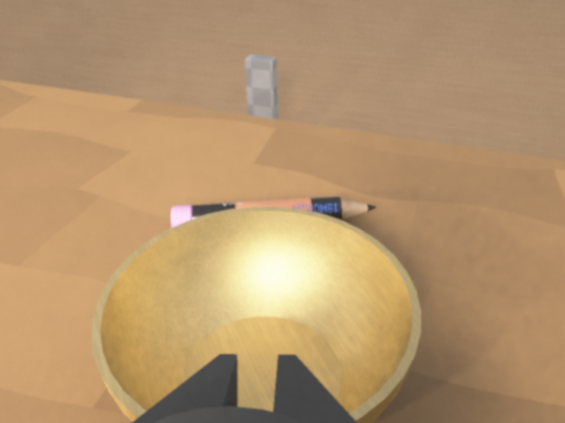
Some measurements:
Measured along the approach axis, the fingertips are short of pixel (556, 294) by 0.125 meters.
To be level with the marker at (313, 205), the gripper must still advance 0.168 meters.
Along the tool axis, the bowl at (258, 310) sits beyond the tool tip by 0.109 meters.
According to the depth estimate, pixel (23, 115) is 0.454 meters from the camera.
